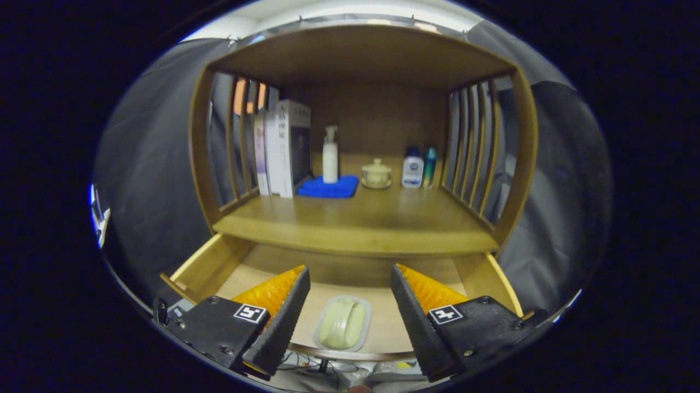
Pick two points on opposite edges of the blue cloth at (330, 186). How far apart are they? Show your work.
True size ≈ 14.2 cm
Opposite edges: (301, 186), (356, 186)
Size in the image = 356 − 301 = 55 px
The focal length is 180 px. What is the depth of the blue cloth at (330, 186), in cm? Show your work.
Distance from the camera = focal length × true size / size in the image = 180 × 14.2 / 55 = 46.5 cm
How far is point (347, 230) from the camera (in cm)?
28.3
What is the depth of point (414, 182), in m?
0.508
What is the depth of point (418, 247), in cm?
23.7
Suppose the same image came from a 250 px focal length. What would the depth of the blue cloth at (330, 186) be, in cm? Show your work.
Distance from the camera = focal length × true size / size in the image = 250 × 14.2 / 55 = 64.5 cm
